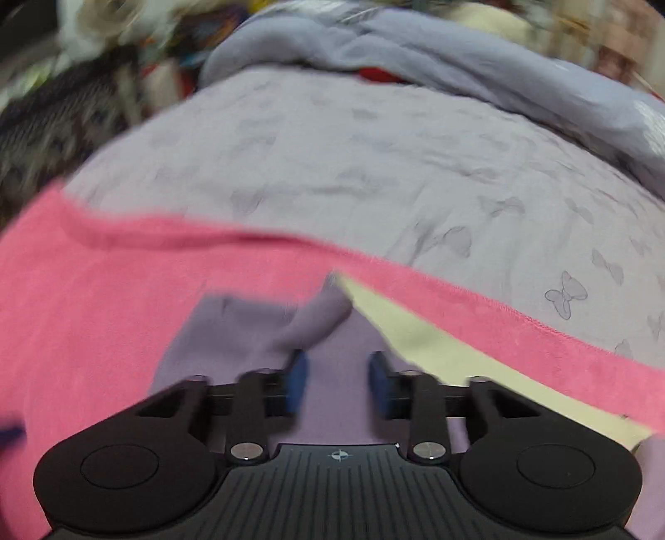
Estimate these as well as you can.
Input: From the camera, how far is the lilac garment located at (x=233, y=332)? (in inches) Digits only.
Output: 5.5
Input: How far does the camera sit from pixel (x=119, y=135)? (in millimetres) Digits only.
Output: 906
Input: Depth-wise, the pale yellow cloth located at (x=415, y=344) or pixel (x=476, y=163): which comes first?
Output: pale yellow cloth located at (x=415, y=344)
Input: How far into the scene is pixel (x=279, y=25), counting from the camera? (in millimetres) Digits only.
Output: 464
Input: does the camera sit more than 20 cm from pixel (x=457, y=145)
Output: yes
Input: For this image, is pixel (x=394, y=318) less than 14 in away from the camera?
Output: yes
